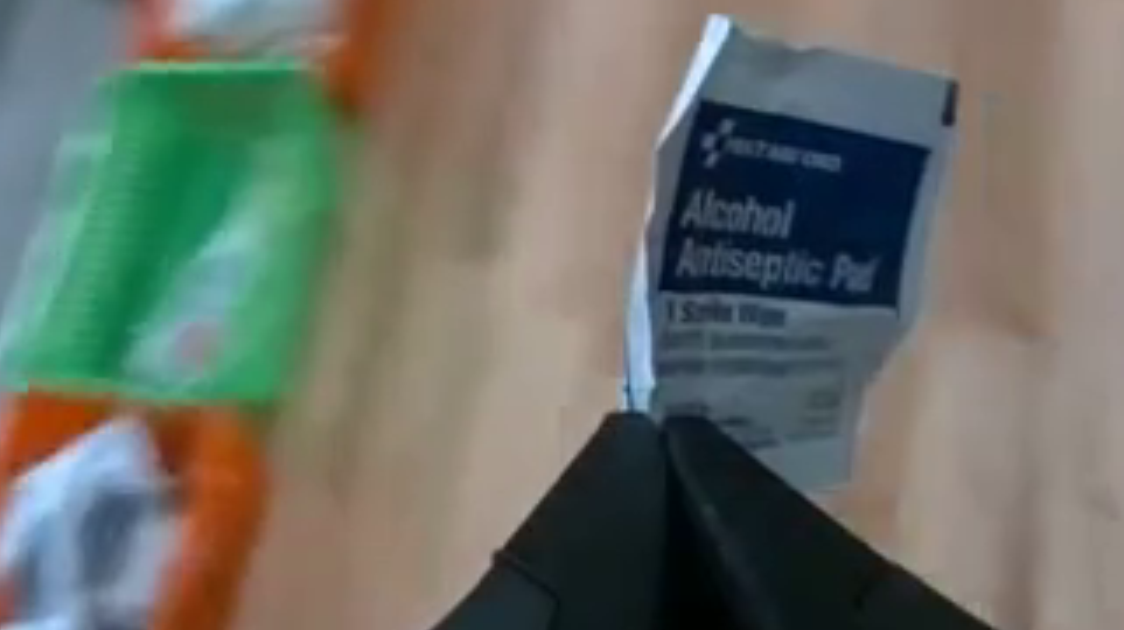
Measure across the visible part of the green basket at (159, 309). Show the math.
Real span ≈ 12.5 cm
Edge pixels: (48, 201), (318, 261)
Span in pixels = √((318 - 48)² + (261 - 201)²) = 277 px
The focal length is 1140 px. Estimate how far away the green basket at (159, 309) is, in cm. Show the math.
Depth = focal length × real span / span in pixels = 1140 × 12.5 / 277 = 51.4 cm
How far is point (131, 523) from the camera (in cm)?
43.3
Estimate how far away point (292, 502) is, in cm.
47.3
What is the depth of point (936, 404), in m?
0.400
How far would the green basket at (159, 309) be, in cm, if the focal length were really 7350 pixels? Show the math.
Depth = focal length × real span / span in pixels = 7350 × 12.5 / 277 = 331.7 cm
